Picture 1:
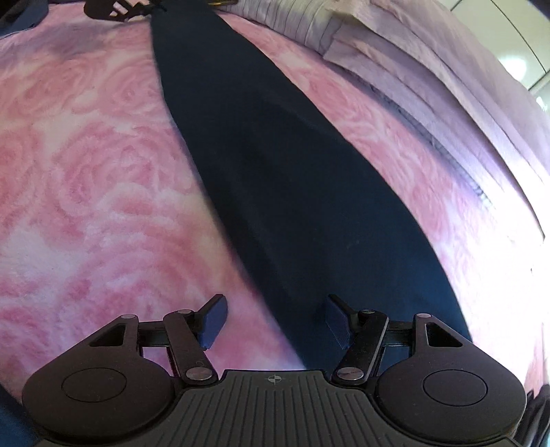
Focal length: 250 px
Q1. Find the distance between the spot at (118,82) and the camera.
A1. About 14.9 cm.

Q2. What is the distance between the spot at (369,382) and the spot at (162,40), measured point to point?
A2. Roughly 31.7 cm in a straight line.

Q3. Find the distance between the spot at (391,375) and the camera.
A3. 5.2 cm, roughly.

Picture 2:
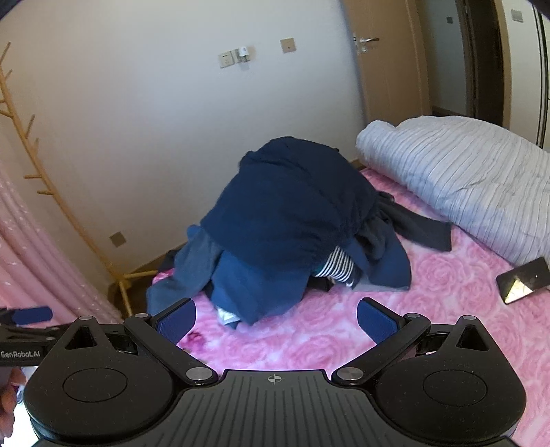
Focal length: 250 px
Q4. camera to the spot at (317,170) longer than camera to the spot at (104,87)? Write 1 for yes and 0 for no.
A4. 0

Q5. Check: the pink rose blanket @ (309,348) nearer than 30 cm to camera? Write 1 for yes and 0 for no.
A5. 0

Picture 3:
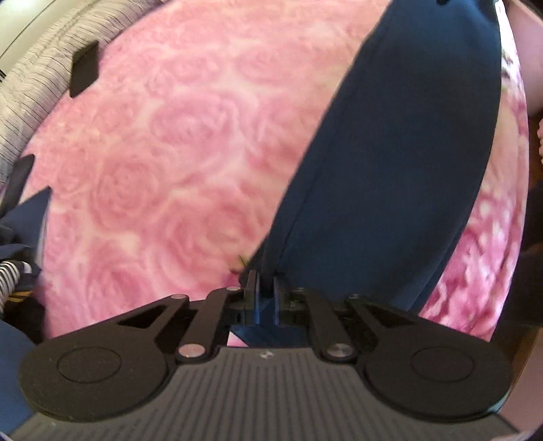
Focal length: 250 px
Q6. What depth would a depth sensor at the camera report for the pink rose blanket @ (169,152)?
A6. About 22.8 cm.

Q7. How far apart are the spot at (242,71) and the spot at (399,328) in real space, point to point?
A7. Looks like 27.9 cm.

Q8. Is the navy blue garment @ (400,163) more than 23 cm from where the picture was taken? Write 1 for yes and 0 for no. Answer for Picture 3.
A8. 0

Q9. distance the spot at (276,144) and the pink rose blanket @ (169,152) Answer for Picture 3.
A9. The distance is about 10.5 cm.

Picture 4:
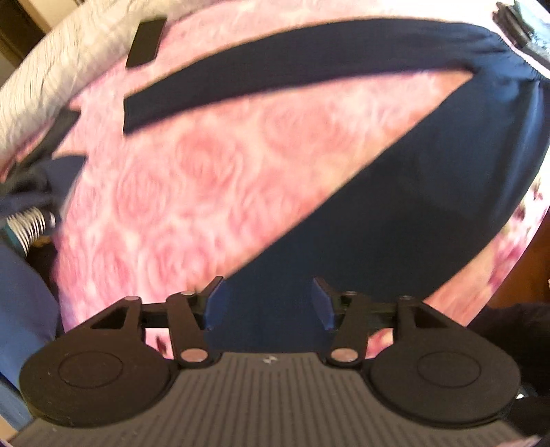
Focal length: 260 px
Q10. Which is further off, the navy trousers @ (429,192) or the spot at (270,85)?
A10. The spot at (270,85) is more distant.

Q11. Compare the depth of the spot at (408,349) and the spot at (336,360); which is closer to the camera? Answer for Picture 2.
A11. It looks like the spot at (408,349) is nearer.

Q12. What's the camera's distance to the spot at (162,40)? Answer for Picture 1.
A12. It's about 19.4 cm away.

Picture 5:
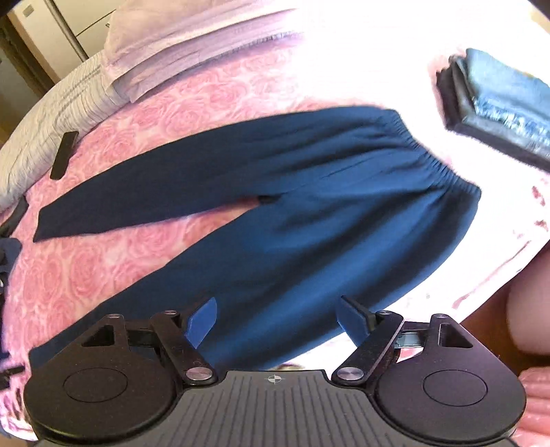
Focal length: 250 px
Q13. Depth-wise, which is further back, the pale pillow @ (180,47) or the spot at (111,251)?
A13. The pale pillow @ (180,47) is further away.

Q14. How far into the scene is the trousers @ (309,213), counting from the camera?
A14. Somewhere near 35.6 cm.

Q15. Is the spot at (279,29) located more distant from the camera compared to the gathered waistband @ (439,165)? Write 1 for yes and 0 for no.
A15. 1

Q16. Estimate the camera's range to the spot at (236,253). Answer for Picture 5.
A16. Depth: 35.2 cm.

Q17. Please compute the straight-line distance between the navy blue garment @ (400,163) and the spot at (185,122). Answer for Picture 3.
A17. About 20.5 cm apart.

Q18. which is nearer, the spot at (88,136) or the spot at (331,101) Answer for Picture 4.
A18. The spot at (331,101) sits closer.

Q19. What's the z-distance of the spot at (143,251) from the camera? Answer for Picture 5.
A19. Somewhere near 38.9 cm.

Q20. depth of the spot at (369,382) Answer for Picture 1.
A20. That's 5.4 cm.

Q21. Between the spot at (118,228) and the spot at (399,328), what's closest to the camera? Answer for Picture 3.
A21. Going with the spot at (399,328).

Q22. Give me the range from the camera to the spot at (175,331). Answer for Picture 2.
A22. Depth: 10.1 cm.

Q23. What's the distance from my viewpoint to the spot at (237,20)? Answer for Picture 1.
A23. The camera is 28.6 cm from the spot at (237,20).

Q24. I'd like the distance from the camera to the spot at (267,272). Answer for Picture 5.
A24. Around 33.0 cm.

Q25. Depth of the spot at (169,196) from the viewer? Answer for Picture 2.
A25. Close to 134.2 cm.

